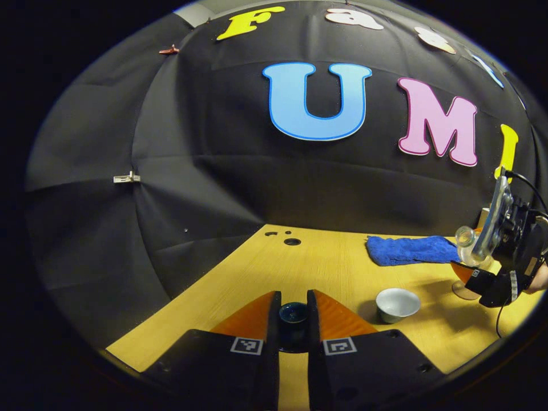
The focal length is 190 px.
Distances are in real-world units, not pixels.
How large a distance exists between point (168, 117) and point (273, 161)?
0.46 metres

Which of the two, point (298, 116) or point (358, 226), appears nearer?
point (298, 116)

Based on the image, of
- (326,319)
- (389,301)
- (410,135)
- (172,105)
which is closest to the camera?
(326,319)

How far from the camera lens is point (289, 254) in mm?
505

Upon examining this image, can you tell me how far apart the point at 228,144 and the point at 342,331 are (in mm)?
642

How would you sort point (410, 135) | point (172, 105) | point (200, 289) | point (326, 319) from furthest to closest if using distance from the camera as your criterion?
point (172, 105) → point (410, 135) → point (200, 289) → point (326, 319)

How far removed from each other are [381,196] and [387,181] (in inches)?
2.41

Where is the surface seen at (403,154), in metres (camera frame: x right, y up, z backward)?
(0.397, 0.184, -0.441)

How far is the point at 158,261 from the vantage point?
1.860 feet

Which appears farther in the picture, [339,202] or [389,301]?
[339,202]

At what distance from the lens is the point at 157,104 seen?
1.609ft

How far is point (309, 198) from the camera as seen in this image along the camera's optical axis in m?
0.61

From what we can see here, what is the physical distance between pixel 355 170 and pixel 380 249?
0.28 m

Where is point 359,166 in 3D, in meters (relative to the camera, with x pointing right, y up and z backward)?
(0.263, 0.137, -0.508)

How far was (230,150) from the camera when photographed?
0.60 metres

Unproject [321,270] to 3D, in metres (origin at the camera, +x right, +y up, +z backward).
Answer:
(0.116, -0.183, -0.417)

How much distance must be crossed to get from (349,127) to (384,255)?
1.404 ft

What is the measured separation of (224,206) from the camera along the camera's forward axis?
689mm

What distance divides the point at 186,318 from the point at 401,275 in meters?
0.48

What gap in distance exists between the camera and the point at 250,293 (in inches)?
12.95

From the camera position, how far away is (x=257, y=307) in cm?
10.0

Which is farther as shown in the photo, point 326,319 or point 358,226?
point 358,226

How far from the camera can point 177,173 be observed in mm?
608
